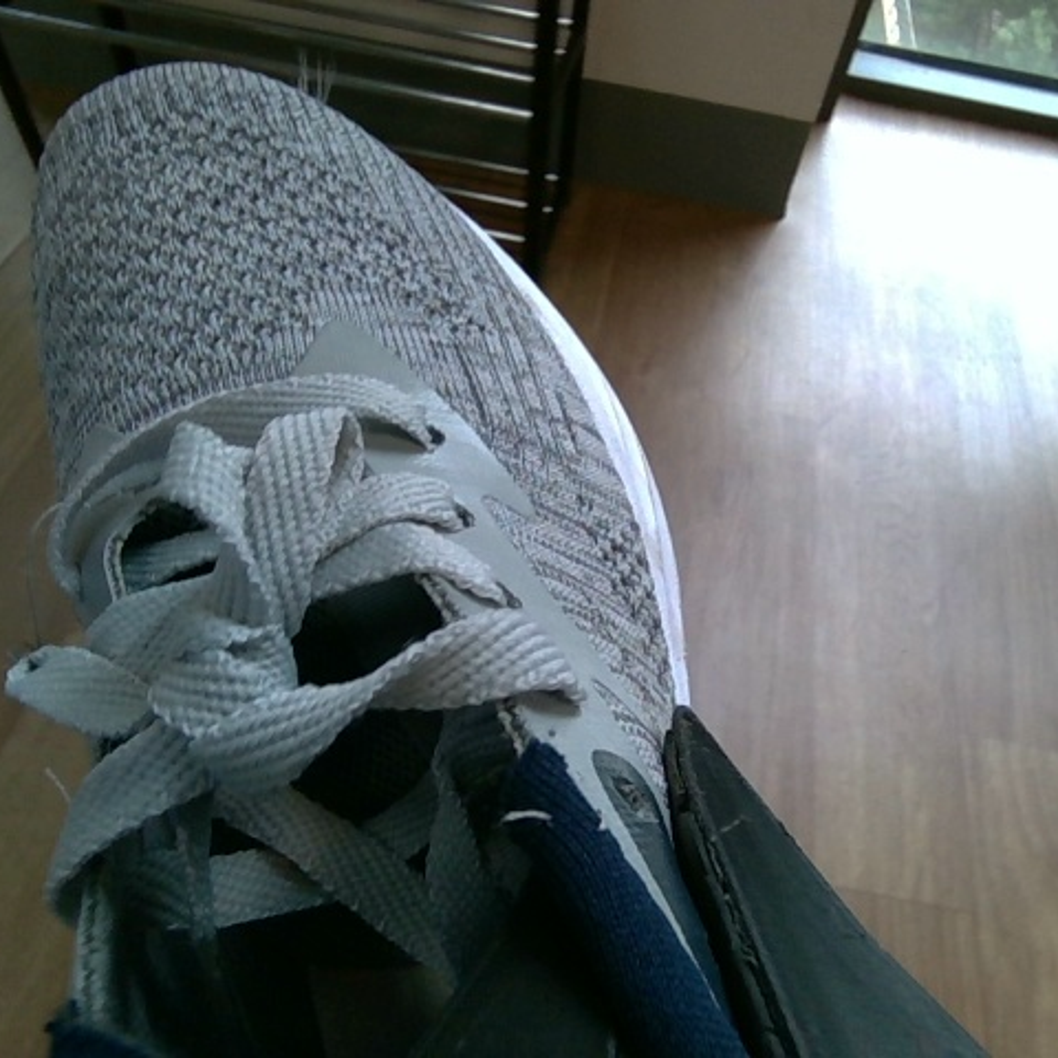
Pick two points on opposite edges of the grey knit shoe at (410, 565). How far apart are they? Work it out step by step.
Real size ≈ 7.7 cm
Opposite edges: (81, 608), (665, 533)
Size in the image = √((665 - 81)² + (608 - 533)²) = 589 px
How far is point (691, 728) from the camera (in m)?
0.087
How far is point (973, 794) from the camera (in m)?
0.635
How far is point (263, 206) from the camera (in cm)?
14.0
